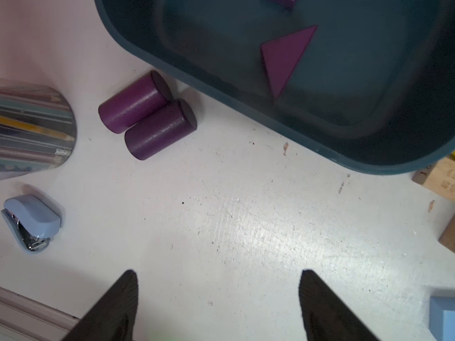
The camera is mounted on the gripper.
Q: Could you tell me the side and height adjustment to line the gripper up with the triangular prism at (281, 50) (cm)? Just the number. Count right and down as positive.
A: +4.5, -7.5
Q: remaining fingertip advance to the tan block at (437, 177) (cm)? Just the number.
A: 8.2
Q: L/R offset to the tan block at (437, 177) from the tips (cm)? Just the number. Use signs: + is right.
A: +16.2
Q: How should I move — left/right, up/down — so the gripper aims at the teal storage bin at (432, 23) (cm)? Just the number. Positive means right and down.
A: +15.8, -9.2
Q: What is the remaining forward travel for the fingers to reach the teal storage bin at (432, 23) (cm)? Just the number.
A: 12.8
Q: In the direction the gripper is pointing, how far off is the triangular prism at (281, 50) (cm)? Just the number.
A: 11.4
